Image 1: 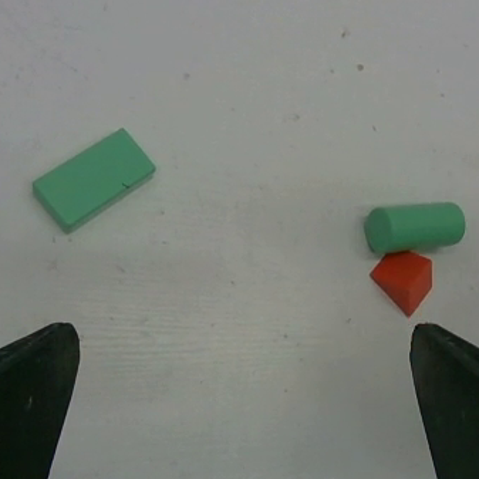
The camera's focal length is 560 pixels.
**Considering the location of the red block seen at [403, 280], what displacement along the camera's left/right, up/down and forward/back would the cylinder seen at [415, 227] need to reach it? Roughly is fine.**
Left 7 millimetres, then down 34 millimetres, then forward 3 millimetres.

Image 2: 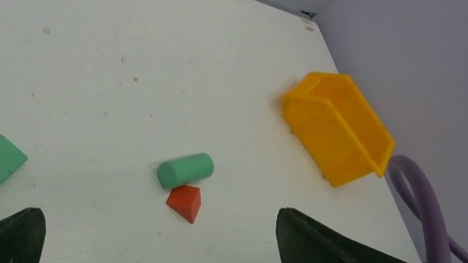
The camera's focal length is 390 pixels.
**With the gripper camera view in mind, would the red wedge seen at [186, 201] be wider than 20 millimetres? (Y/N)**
Y.

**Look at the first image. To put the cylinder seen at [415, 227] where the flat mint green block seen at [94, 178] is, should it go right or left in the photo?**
Left.

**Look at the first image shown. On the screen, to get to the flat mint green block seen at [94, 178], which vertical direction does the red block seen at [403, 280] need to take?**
Up.

